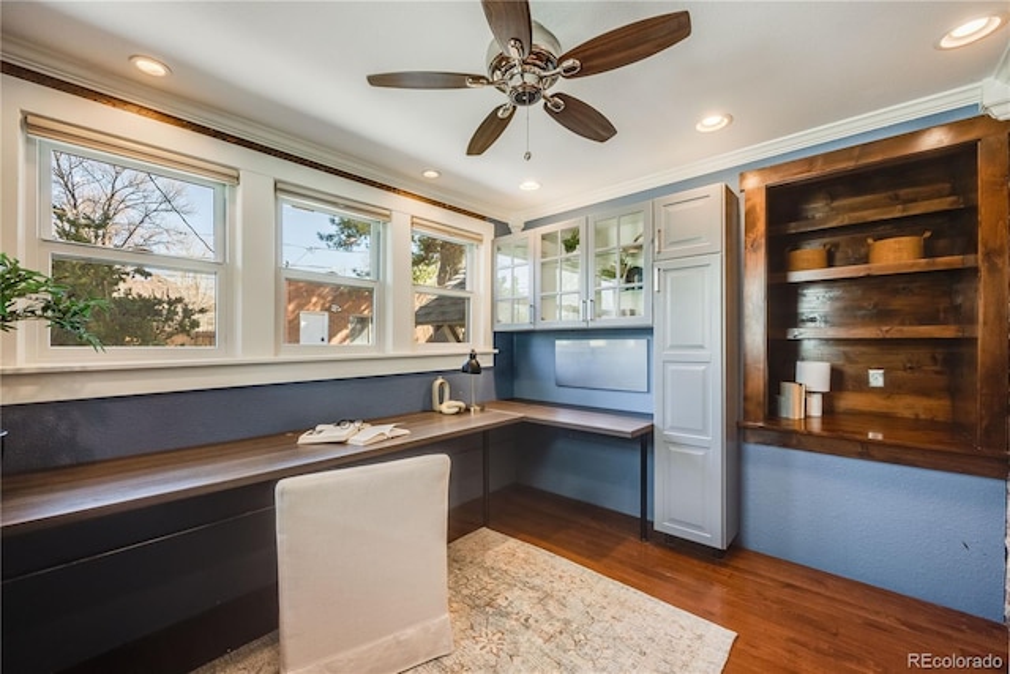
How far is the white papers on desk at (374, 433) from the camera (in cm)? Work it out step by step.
Endpoints: (347, 444), (405, 428)
Real span ~ 32.2 cm
Span in pixels = sqrt((405 - 347)**2 + (444 - 428)**2) = 60 px
Focal length ~ 410 px
Distance = focal length * real span / span in pixels = 410 * 32.2 / 60 = 220.0 cm
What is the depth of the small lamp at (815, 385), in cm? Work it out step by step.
Endpoints: (814, 360), (811, 418)
Real span ~ 34.2 cm
Span in pixels = sqrt((814 - 811)**2 + (418 - 360)**2) = 58 px
Distance = focal length * real span / span in pixels = 410 * 34.2 / 58 = 241.8 cm
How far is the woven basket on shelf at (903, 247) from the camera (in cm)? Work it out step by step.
Endpoints: (867, 243), (930, 235)
Real span ~ 33.9 cm
Span in pixels = sqrt((930 - 867)**2 + (243 - 235)**2) = 64 px
Distance = focal length * real span / span in pixels = 410 * 33.9 / 64 = 217.2 cm
